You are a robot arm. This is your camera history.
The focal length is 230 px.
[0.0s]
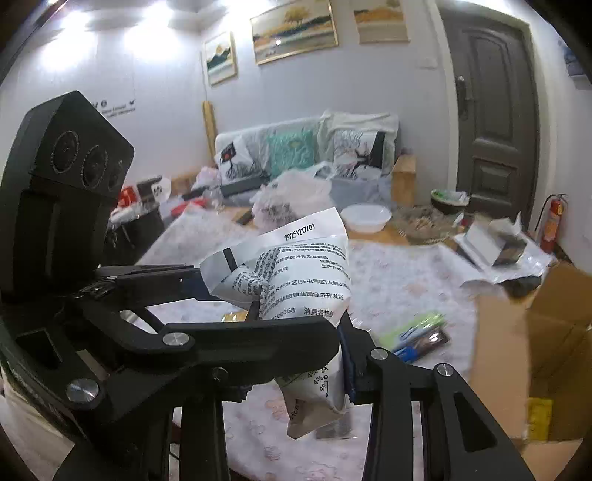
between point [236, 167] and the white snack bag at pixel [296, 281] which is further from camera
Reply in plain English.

Point [236, 167] is the farther one.

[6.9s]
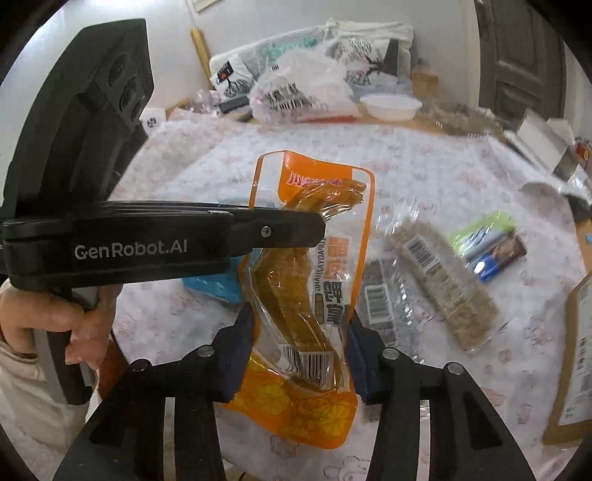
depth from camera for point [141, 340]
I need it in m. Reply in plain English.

Estimated at 0.18m.

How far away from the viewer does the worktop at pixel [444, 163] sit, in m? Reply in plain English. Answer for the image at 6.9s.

About 0.26m.

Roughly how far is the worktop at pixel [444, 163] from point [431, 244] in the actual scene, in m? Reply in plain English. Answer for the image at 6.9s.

Roughly 0.19m in a straight line.

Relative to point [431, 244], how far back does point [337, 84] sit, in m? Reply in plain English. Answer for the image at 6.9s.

Something like 0.21m.

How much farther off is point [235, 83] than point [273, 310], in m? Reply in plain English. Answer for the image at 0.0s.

About 1.65m.

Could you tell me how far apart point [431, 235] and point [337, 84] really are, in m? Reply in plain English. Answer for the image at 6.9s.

Looks like 0.40m.

